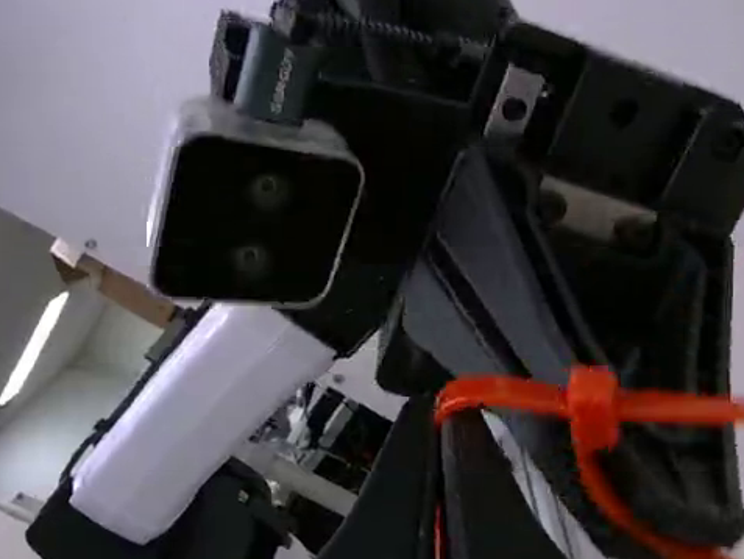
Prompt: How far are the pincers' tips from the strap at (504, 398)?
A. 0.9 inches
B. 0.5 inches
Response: B. 0.5 inches

